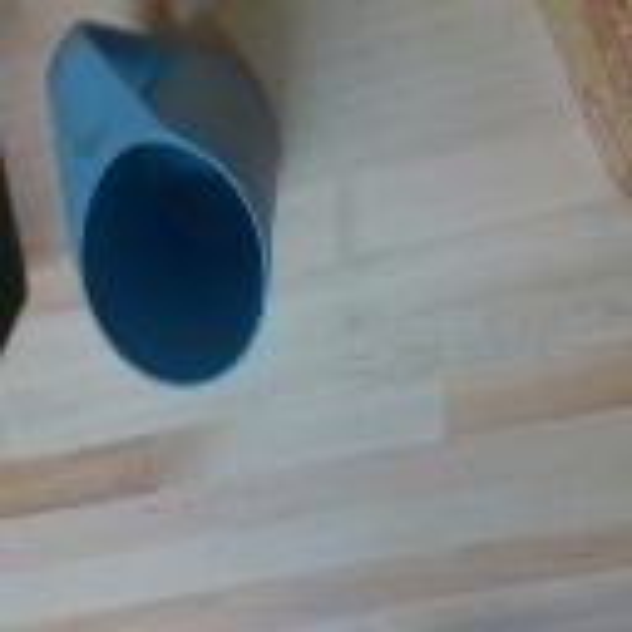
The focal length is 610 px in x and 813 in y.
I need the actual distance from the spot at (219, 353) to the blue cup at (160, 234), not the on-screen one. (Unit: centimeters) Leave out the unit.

8.3

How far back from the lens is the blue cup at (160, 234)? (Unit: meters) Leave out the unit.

0.321

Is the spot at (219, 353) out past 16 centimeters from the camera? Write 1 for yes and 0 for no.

1

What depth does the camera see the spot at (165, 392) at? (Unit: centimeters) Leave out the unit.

38.7

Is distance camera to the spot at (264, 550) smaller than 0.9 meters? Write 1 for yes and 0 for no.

1

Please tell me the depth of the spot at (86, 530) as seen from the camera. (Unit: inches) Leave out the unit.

16.8

